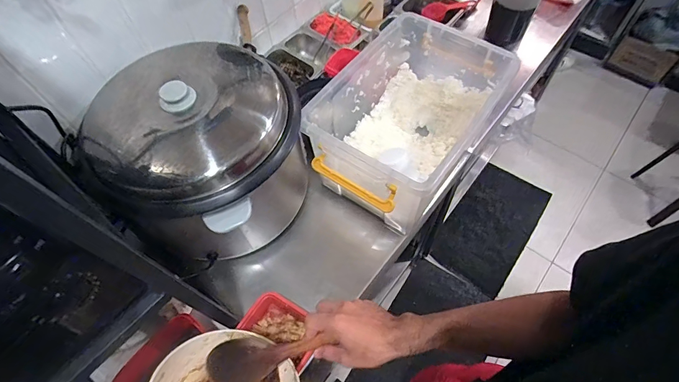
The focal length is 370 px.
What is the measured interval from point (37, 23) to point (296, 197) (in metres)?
0.535

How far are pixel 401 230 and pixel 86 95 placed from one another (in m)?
0.688

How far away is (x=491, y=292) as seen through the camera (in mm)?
1615

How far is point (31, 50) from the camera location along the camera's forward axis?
647 millimetres

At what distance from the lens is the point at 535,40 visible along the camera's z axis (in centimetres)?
116.8

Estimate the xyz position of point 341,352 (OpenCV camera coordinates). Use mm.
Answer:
(4, 222, 506)

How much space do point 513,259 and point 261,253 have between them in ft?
4.345

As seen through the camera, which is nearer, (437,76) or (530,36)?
(437,76)

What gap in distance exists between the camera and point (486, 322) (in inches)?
18.34

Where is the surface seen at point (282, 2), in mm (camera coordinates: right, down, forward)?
(-154, -516, 1053)

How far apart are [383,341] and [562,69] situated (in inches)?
88.26

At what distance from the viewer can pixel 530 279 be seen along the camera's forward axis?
1648 mm

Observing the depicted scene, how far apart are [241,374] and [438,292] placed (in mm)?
1189

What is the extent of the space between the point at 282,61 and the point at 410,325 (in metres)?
0.812

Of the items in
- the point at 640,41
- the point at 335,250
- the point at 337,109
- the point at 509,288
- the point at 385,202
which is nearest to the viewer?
the point at 385,202

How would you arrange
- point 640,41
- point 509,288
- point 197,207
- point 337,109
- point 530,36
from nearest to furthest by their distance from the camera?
point 197,207 → point 337,109 → point 530,36 → point 509,288 → point 640,41

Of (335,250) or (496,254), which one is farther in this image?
(496,254)

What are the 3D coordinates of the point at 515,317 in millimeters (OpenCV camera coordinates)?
(223, 160, 456)

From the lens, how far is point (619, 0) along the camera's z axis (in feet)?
5.967

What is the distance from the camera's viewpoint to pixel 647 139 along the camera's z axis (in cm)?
193.8

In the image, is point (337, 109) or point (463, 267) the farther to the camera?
point (463, 267)

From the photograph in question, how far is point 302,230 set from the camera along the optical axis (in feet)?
2.902

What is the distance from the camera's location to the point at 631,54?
6.735 ft
